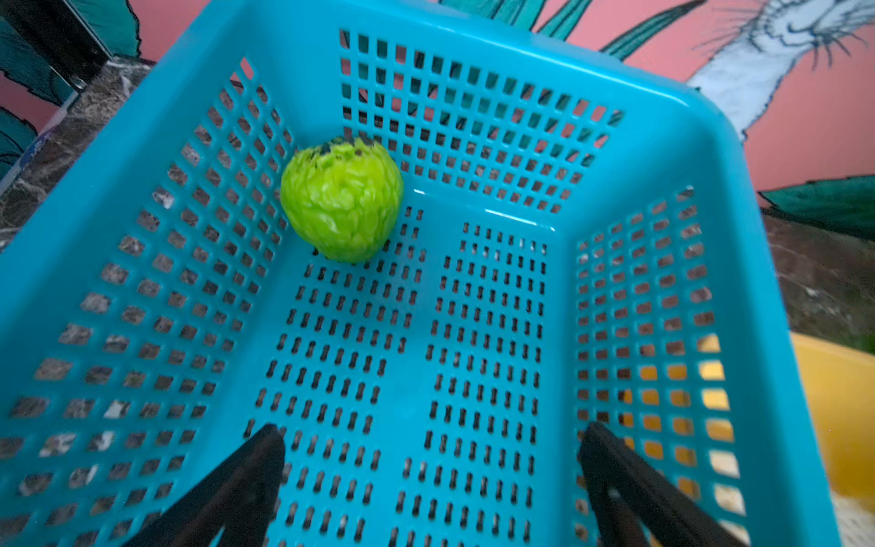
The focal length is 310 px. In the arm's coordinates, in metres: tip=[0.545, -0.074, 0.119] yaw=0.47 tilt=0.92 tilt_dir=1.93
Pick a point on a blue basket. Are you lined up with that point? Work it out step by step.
Blue basket: at (569, 270)
Going straight down, the gripper lands at: (406, 431)
Offset right in the picture ~ 0.114 m
Offset up in the picture ~ 0.098 m
Picture right, in the arm's axes = (cos(yaw), sin(yaw)) = (cos(0.47), sin(0.47)) = (0.892, 0.453)
Picture up, in the arm's axes = (-sin(yaw), cos(yaw)) = (-0.453, 0.892)
Move = offset right * picture right + offset up * picture up = 0.114 * (0.892, 0.453) + 0.098 * (-0.453, 0.892) = (0.057, 0.139) m
Target = tip + move = (0.545, -0.074) + (0.057, 0.139) = (0.602, 0.065) m
Length of the move = sqrt(0.057**2 + 0.139**2) = 0.150 m
Lined up (within 0.02 m)? 0.150 >= 0.02, so no
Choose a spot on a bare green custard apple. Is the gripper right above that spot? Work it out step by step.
Bare green custard apple: at (342, 190)
Going straight down, the gripper lands at: (406, 431)
Offset right in the picture ~ -0.042 m
Offset up in the picture ~ 0.103 m
Picture right, in the arm's axes = (cos(yaw), sin(yaw)) = (cos(0.47), sin(0.47)) = (0.892, 0.453)
Picture up, in the arm's axes = (-sin(yaw), cos(yaw)) = (-0.453, 0.892)
Move = offset right * picture right + offset up * picture up = -0.042 * (0.892, 0.453) + 0.103 * (-0.453, 0.892) = (-0.084, 0.073) m
Target = tip + move = (0.545, -0.074) + (-0.084, 0.073) = (0.461, -0.001) m
Length of the move = sqrt((-0.084)**2 + 0.073**2) = 0.111 m
Lined up (within 0.02 m)? 0.111 >= 0.02, so no
